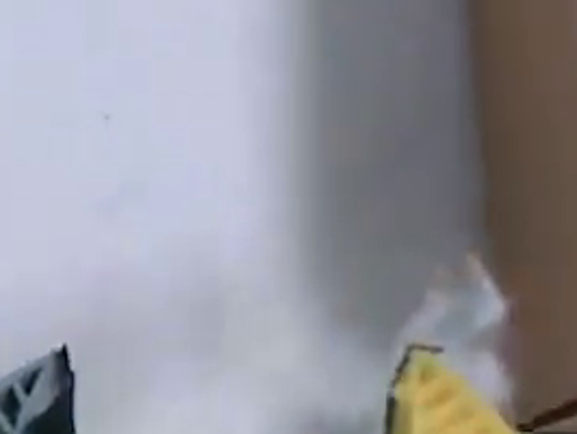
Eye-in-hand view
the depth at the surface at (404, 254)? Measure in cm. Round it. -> Its depth is about 21 cm.
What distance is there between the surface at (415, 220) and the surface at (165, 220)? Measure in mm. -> Best guess: 54 mm.
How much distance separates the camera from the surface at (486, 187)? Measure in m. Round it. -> Around 0.22 m.
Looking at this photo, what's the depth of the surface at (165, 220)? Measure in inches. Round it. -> About 8 in.
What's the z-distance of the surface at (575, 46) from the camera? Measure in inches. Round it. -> Depth: 7 in.
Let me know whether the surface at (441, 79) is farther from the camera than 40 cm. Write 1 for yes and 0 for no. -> 0
